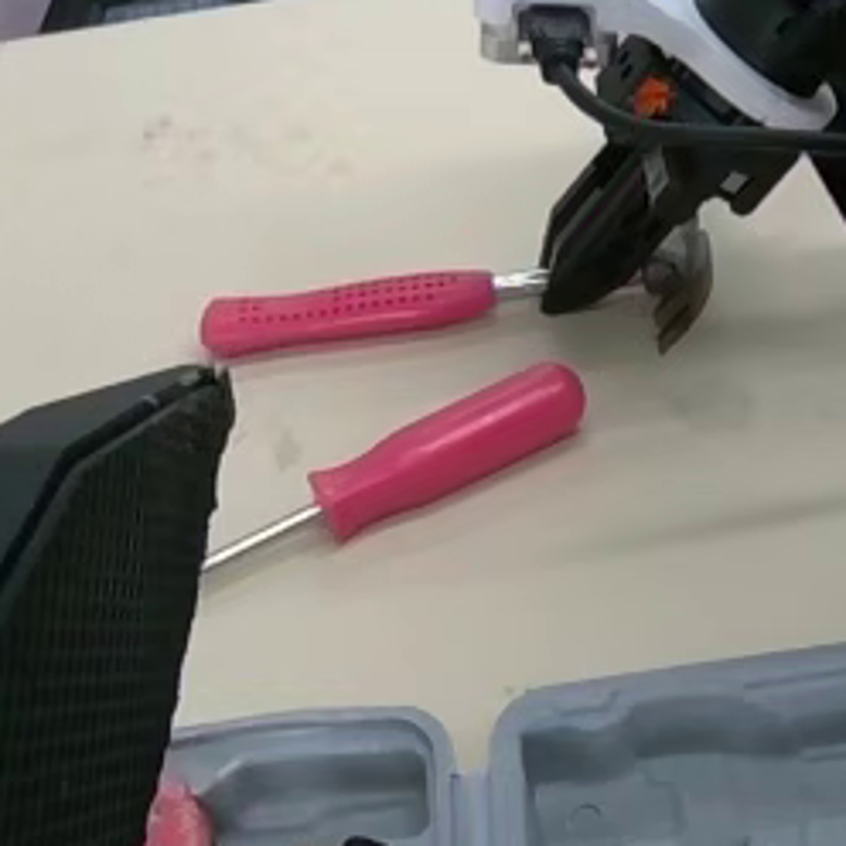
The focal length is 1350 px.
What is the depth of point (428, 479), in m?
0.40
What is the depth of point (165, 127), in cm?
63.5
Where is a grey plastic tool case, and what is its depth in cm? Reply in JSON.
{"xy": [735, 803], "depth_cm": 29.5}
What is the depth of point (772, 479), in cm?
39.3
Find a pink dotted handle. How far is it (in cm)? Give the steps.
Pixel: (530, 411)
Edge pixels: (320, 510), (582, 386)
Size in pixels = √((582 − 320)² + (510 − 386)²) = 290 px
Actual size ≈ 8.6 cm
Distance = focal length × actual size / size in pixels = 1350 × 8.6 / 290 = 40.0 cm
